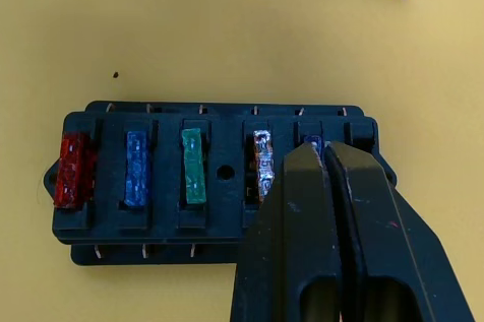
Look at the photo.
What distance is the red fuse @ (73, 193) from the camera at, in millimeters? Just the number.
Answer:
104
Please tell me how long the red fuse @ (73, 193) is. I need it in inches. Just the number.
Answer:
0.8
